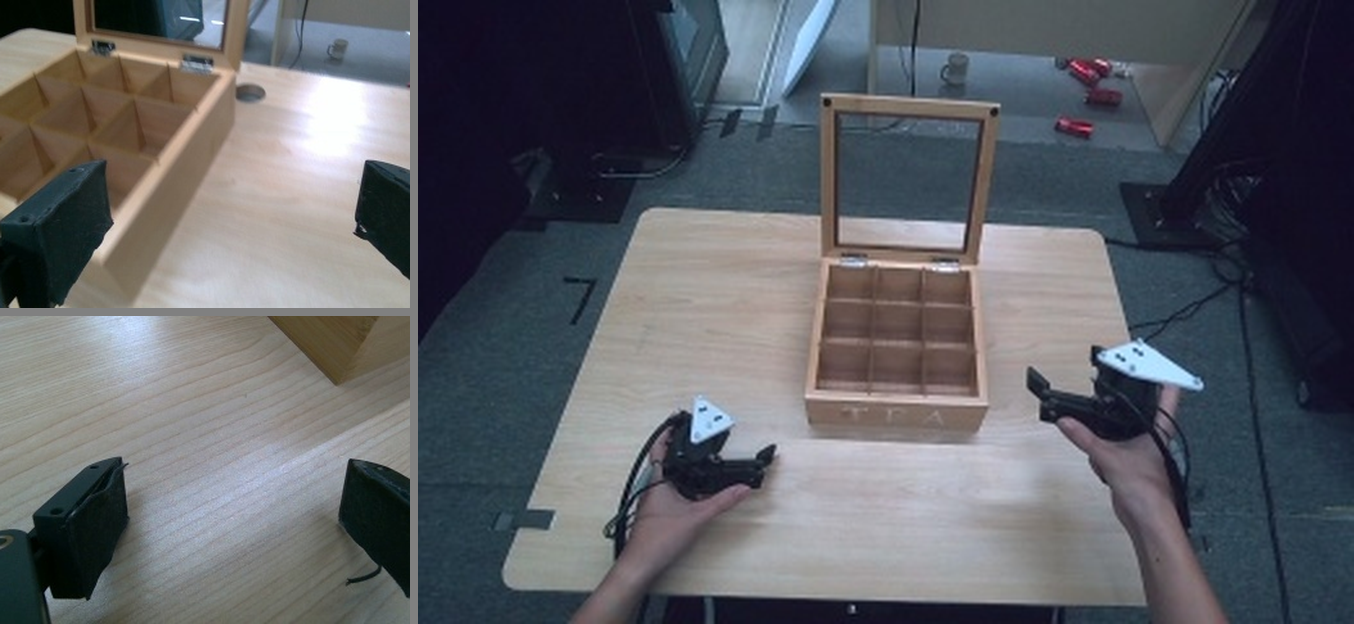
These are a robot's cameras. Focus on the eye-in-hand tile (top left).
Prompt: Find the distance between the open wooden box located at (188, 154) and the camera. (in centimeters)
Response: approximately 23.7 centimeters

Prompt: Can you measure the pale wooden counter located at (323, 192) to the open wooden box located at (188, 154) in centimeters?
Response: approximately 13.9 centimeters

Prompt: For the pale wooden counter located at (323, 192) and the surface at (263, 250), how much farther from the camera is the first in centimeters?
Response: approximately 3.7 centimeters

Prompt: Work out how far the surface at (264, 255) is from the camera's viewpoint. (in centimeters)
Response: approximately 23.1 centimeters

